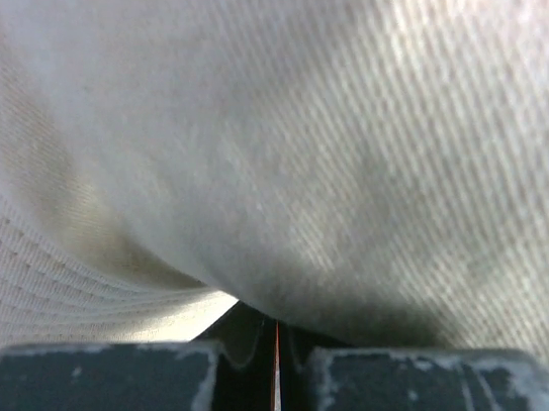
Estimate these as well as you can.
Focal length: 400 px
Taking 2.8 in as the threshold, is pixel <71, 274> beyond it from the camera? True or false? True
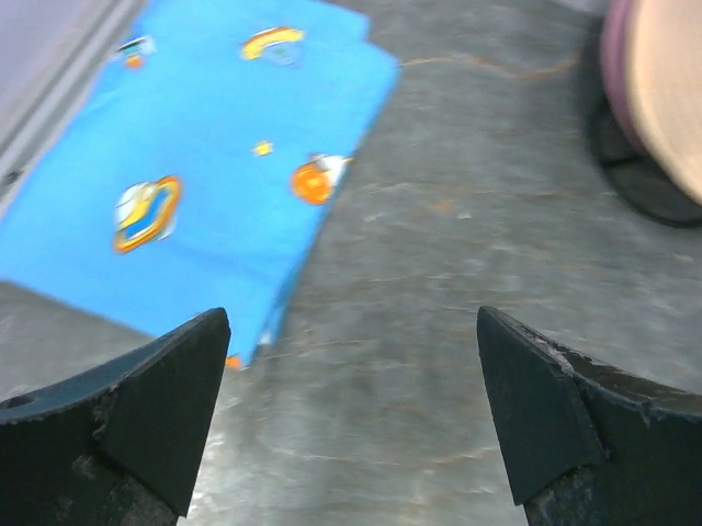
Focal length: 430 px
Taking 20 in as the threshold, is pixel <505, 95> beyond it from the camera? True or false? False
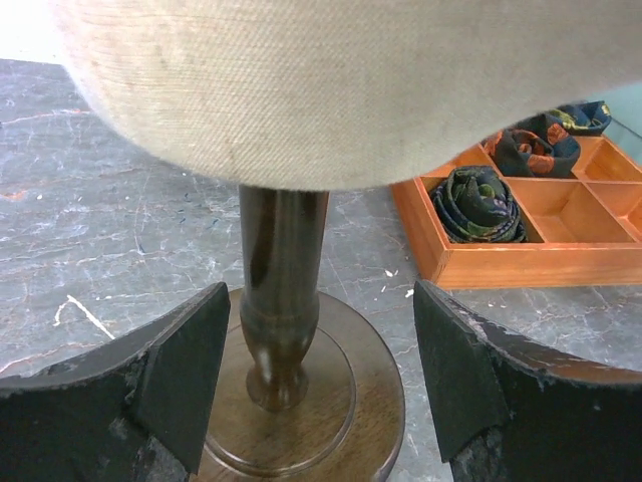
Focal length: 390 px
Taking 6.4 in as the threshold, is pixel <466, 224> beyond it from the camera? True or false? True
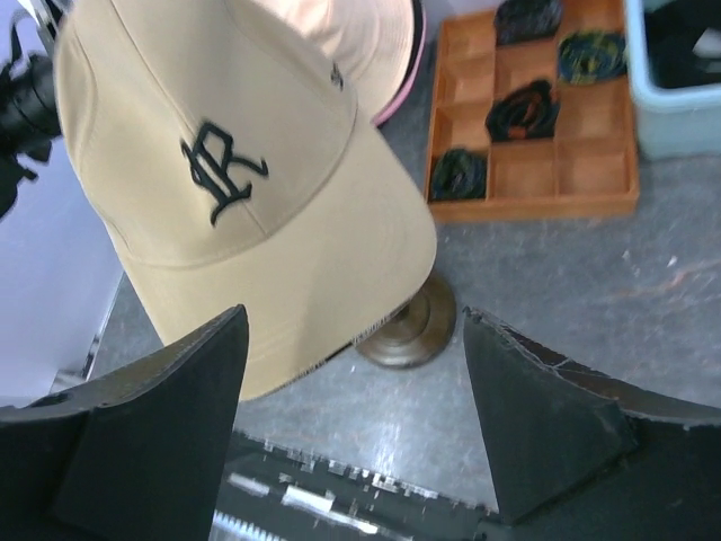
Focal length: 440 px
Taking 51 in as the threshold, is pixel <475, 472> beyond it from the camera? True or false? False
